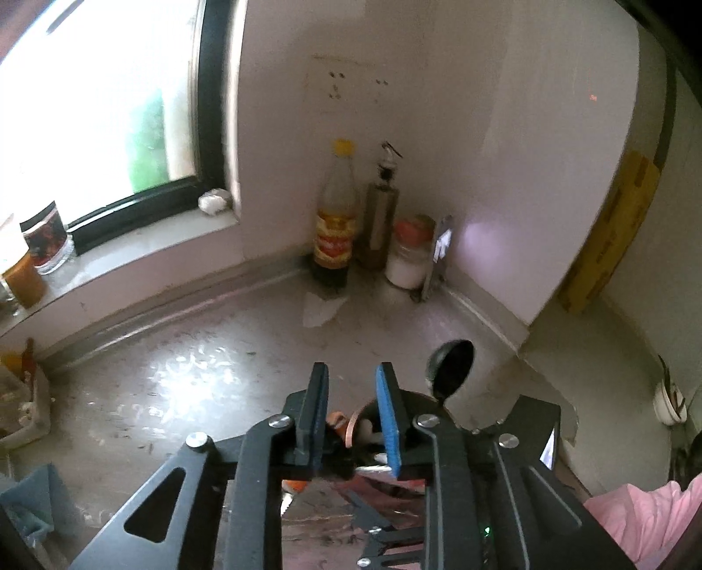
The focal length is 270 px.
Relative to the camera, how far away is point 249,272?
0.438 metres

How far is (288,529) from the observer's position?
0.204 m

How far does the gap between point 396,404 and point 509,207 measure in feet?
1.347

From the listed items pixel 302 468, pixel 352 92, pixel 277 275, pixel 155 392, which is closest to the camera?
pixel 302 468

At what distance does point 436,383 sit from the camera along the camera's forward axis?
0.174 metres

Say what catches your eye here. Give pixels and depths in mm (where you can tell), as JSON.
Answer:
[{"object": "holder", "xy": [357, 418]}, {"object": "orange-handled knife", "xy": [293, 484]}, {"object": "white tray", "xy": [26, 417]}, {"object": "jar", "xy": [405, 258], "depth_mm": 461}]

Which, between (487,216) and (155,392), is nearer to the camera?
(155,392)

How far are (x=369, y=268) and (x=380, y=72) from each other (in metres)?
0.372

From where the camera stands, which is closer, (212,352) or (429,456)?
(429,456)

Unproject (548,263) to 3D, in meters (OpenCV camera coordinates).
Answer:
(0.313, -0.059, 0.339)

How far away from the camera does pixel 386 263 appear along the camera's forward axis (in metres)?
0.510

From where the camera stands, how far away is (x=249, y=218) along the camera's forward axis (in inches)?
15.10

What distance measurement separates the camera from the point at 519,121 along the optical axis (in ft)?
0.916

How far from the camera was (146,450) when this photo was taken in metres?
0.227

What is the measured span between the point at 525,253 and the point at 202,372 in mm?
522

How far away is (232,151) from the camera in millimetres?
312

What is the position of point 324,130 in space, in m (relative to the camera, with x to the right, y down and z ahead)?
(-0.037, -0.256, 0.350)

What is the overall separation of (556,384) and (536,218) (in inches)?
11.80
